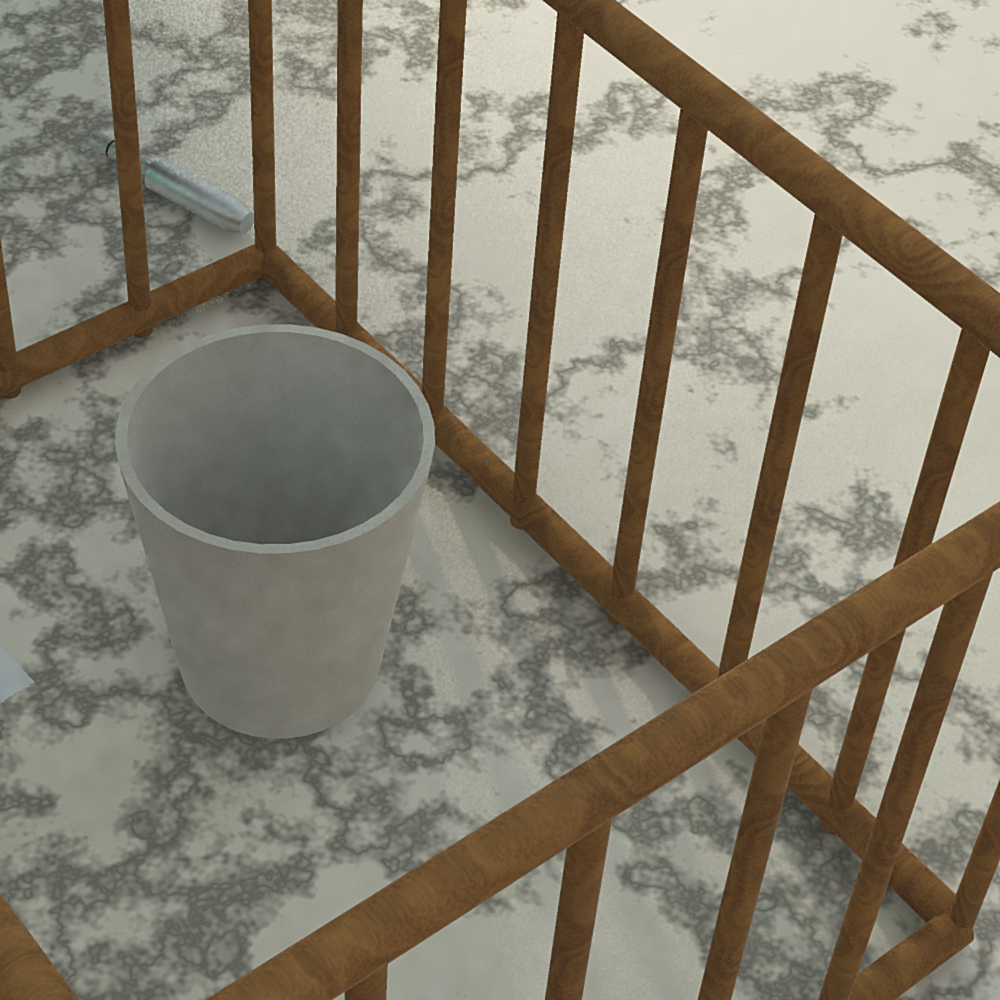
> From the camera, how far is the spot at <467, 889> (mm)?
About 378 millimetres.
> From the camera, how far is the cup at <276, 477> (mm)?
About 647 millimetres.
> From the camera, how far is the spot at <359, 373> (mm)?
About 616 millimetres.
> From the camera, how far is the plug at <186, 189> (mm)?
About 781 millimetres.
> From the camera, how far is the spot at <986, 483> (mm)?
About 723 millimetres.
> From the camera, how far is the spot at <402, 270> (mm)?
About 775 millimetres.
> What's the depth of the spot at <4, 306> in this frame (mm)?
The camera is 694 millimetres from the spot at <4, 306>.
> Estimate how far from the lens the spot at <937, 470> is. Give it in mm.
519 millimetres from the camera.
